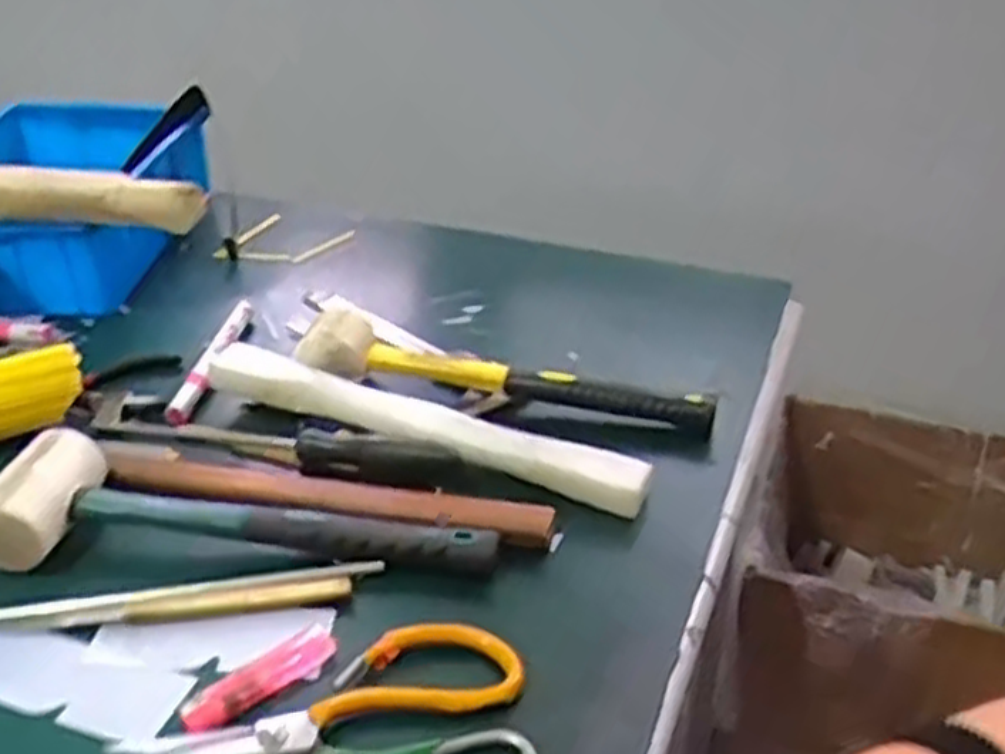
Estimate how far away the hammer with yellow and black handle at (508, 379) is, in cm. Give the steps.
Opposite edges: (308, 308), (714, 414)
Real size ≈ 28.2 cm
Size in the image = √((714 - 308)² + (414 - 308)²) = 420 px
Focal length ≈ 1010 px
Distance = focal length × real size / size in the image = 1010 × 28.2 / 420 = 67.8 cm
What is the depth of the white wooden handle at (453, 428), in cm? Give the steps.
Opposite edges: (214, 355), (647, 493)
Real size ≈ 28.9 cm
Size in the image = √((647 - 214)² + (493 - 355)²) = 454 px
Distance = focal length × real size / size in the image = 1010 × 28.9 / 454 = 64.3 cm
